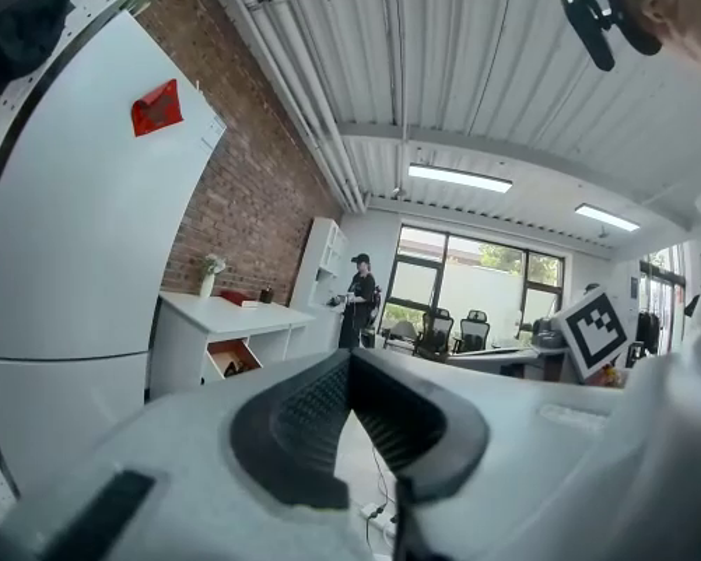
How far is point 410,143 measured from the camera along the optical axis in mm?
1912

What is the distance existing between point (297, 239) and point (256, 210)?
0.88 meters

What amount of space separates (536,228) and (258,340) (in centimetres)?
476.7

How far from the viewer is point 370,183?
3.41 m

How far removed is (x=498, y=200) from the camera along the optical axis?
110.31 inches

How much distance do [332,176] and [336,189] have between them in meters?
0.38

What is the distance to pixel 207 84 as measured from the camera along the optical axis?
818 mm

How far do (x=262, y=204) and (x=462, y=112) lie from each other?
6.986 feet

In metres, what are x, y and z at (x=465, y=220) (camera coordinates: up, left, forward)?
(1.052, -2.110, 3.489)

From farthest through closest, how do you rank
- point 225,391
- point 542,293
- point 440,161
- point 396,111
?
point 542,293 → point 440,161 → point 396,111 → point 225,391

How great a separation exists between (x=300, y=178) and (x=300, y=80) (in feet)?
3.50

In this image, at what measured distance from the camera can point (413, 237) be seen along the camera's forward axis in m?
4.01

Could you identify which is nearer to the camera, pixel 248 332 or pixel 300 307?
pixel 248 332

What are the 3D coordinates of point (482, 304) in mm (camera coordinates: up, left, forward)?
(-506, -2469, 3671)

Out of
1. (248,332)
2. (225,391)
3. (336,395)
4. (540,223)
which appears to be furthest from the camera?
(540,223)

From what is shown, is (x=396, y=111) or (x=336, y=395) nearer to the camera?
(x=336, y=395)

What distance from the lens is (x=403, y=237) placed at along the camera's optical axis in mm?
4041

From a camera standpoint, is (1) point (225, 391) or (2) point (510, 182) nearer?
(1) point (225, 391)

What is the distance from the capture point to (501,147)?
163.7 cm

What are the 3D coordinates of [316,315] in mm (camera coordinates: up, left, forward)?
(-436, 410, 2599)

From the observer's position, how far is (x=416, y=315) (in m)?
3.91

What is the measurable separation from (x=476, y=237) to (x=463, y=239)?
0.838ft

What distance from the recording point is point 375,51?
1103mm
